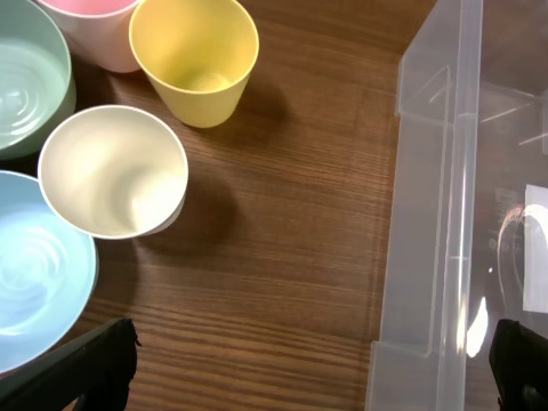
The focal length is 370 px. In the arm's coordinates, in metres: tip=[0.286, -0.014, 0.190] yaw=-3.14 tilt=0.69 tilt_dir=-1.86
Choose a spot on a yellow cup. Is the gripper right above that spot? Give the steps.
Yellow cup: at (194, 39)
Going straight down, the gripper lands at: (253, 298)
Offset right in the picture: about -0.056 m
Offset up in the picture: about 0.190 m
Picture right, in the arm's axes = (cos(yaw), sin(yaw)) = (cos(-3.14), sin(-3.14)) = (-1.000, -0.002)
Picture up, in the arm's axes = (-sin(yaw), cos(yaw)) = (0.002, -1.000)
Move = offset right * picture right + offset up * picture up = -0.056 * (-1.000, -0.002) + 0.190 * (0.002, -1.000) = (0.056, -0.190) m
Goal = tip + move = (0.286, -0.014) + (0.056, -0.190) = (0.342, -0.204) m
Distance to move = sqrt(0.056^2 + (-0.190)^2) = 0.198 m
Lined up (within 0.02 m)? 0.198 >= 0.02, so no
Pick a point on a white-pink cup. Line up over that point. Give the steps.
White-pink cup: at (93, 21)
Going straight down, the gripper lands at: (253, 298)
Offset right in the picture: about -0.110 m
Offset up in the picture: about 0.166 m
Picture right, in the arm's axes = (cos(yaw), sin(yaw)) = (cos(-3.14), sin(-3.14)) = (-1.000, -0.002)
Picture up, in the arm's axes = (-sin(yaw), cos(yaw)) = (0.002, -1.000)
Move = offset right * picture right + offset up * picture up = -0.110 * (-1.000, -0.002) + 0.166 * (0.002, -1.000) = (0.110, -0.166) m
Goal = tip + move = (0.286, -0.014) + (0.110, -0.166) = (0.396, -0.180) m
Distance to move = sqrt(0.110^2 + (-0.166)^2) = 0.199 m
Lined up already (within 0.02 m)? 0.199 >= 0.02, so no
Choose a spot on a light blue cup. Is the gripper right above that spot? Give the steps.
Light blue cup: at (22, 256)
Going straight down, the gripper lands at: (253, 298)
Offset right in the picture: about -0.161 m
Offset up in the picture: about 0.028 m
Picture right, in the arm's axes = (cos(yaw), sin(yaw)) = (cos(-3.14), sin(-3.14)) = (-1.000, -0.002)
Picture up, in the arm's axes = (-sin(yaw), cos(yaw)) = (0.002, -1.000)
Move = offset right * picture right + offset up * picture up = -0.161 * (-1.000, -0.002) + 0.028 * (0.002, -1.000) = (0.161, -0.028) m
Goal = tip + move = (0.286, -0.014) + (0.161, -0.028) = (0.447, -0.042) m
Distance to move = sqrt(0.161^2 + (-0.028)^2) = 0.163 m
Lined up (within 0.02 m)? 0.163 >= 0.02, so no
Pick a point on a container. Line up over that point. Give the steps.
Container: at (539, 96)
Going straight down, the gripper lands at: (253, 298)
Offset right in the picture: about 0.291 m
Offset up in the picture: about 0.210 m
Picture right, in the arm's axes = (cos(yaw), sin(yaw)) = (cos(-3.14), sin(-3.14)) = (-1.000, -0.002)
Picture up, in the arm's axes = (-sin(yaw), cos(yaw)) = (0.002, -1.000)
Move = offset right * picture right + offset up * picture up = 0.291 * (-1.000, -0.002) + 0.210 * (0.002, -1.000) = (-0.291, -0.211) m
Goal = tip + move = (0.286, -0.014) + (-0.291, -0.211) = (-0.005, -0.225) m
Distance to move = sqrt((-0.291)^2 + (-0.211)^2) = 0.359 m
Lined up already (within 0.02 m)? 0.359 >= 0.02, so no
